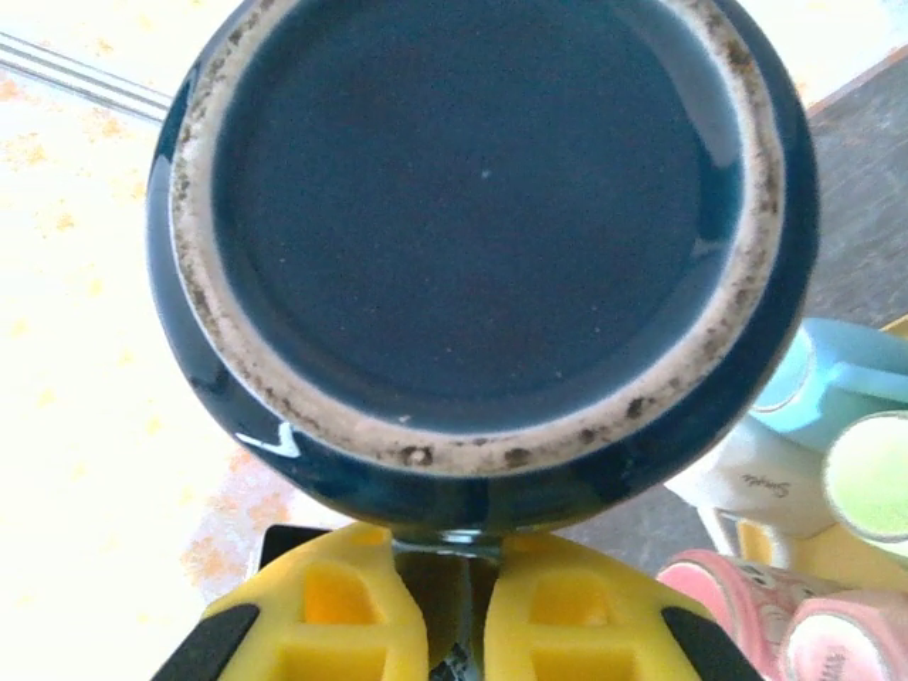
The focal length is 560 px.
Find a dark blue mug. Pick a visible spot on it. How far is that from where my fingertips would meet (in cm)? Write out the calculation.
Where the fingertips would meet: pixel (462, 544), depth ≈ 9.3 cm
Dark blue mug: pixel (484, 248), depth ≈ 6.7 cm
Ahead = object depth - fingertip depth = 6.7 - 9.3 = -2.6 cm
Right of the fingertips ≈ 0.3 cm
Down from the fingertips ≈ -4.6 cm
Straight-line distance = √(ahead² + right² + down²) = √((-2.6)² + 0.3² + (-4.6)²) = 5.3 cm
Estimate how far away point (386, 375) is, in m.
0.064
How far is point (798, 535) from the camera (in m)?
0.370
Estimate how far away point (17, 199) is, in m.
0.684
